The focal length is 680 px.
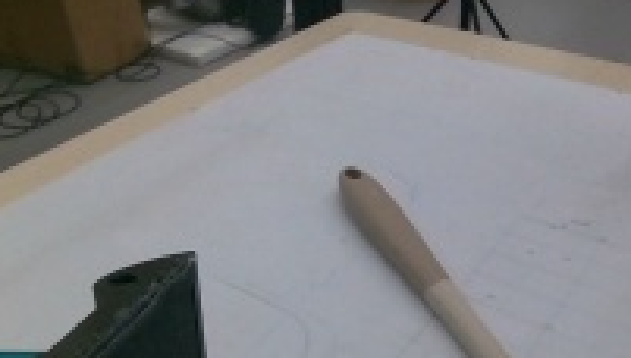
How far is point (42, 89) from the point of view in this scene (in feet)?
7.280

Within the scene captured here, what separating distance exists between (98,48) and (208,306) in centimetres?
206.6

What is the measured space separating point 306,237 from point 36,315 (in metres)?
0.136

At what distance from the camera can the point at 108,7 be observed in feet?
7.383

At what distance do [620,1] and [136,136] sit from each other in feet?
8.600

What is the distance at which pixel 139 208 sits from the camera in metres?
0.411

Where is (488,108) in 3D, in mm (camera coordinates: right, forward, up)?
(127, 494, 51)

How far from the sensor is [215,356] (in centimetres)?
30.2

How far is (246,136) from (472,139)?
6.02 inches

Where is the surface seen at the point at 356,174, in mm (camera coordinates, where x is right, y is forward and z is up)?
(25, 399, 2)

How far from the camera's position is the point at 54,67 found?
7.493 feet

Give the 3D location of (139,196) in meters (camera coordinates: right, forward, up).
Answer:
(-0.102, 0.422, -0.012)

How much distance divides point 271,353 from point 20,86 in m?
2.170

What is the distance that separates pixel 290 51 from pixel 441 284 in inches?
15.52

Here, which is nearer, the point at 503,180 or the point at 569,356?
the point at 569,356

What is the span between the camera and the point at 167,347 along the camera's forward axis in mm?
86

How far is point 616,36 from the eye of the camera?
7.655ft

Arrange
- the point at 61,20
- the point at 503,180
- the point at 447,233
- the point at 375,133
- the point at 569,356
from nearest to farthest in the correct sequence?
the point at 569,356, the point at 447,233, the point at 503,180, the point at 375,133, the point at 61,20

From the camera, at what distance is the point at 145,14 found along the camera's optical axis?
2572 mm

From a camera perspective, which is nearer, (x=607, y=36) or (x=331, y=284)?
(x=331, y=284)

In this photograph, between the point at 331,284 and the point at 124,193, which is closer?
the point at 331,284

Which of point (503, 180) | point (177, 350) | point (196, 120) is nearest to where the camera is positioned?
point (177, 350)

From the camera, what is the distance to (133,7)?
2329 mm
